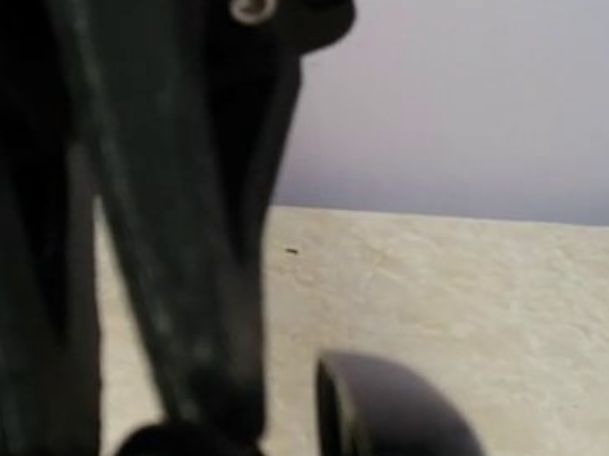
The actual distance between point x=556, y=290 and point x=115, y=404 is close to 16.1 inches.
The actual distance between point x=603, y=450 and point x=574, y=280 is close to 9.5 inches.
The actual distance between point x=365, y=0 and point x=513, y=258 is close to 10.7 inches.
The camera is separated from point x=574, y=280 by 30.1 inches.
